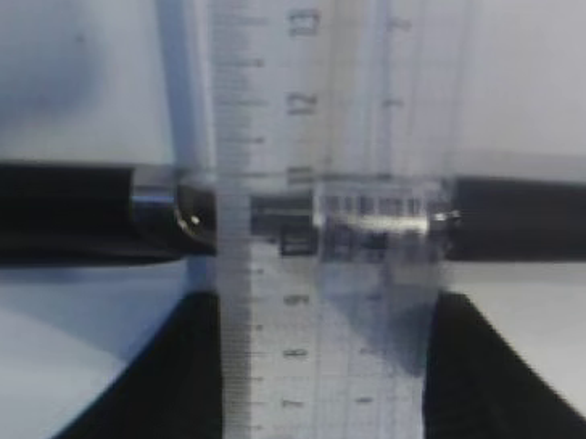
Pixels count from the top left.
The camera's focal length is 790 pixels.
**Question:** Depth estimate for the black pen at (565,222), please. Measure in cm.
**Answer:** Depth: 10.8 cm.

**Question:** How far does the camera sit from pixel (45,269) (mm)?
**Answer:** I'd say 115 mm.

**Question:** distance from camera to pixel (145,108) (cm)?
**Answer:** Approximately 10.3 cm.

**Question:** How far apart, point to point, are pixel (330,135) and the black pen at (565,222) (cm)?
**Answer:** The distance is about 3.5 cm.

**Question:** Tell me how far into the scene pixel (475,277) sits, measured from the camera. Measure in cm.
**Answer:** Maybe 12.0 cm.

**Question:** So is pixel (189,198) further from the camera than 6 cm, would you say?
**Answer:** Yes

